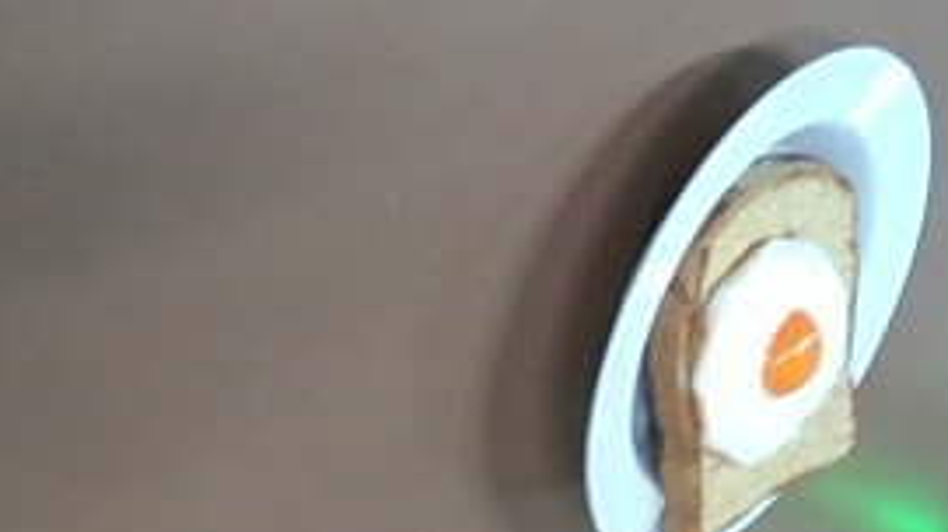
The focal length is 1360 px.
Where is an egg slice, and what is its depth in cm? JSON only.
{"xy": [774, 348], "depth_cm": 51.9}
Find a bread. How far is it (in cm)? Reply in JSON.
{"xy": [792, 197], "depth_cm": 51.9}
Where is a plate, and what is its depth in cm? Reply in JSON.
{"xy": [844, 110], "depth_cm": 51.5}
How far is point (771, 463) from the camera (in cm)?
55.6
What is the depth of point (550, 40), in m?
0.422
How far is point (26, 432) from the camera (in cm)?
34.4
